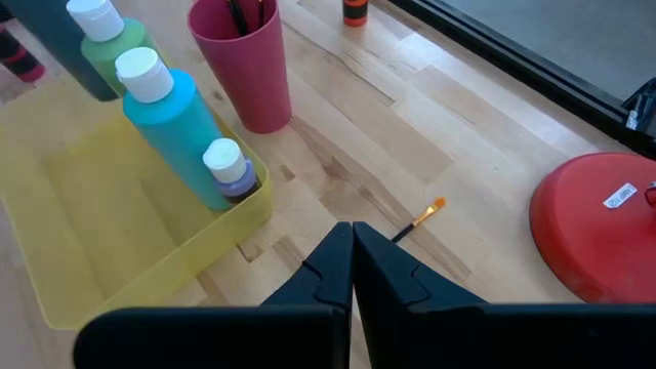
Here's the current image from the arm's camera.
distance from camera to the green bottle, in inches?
9.7 inches
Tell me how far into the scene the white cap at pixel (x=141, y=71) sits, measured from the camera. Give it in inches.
7.6 inches
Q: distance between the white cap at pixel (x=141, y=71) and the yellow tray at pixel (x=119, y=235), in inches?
7.8 inches
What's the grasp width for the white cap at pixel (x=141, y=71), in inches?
1.0 inches
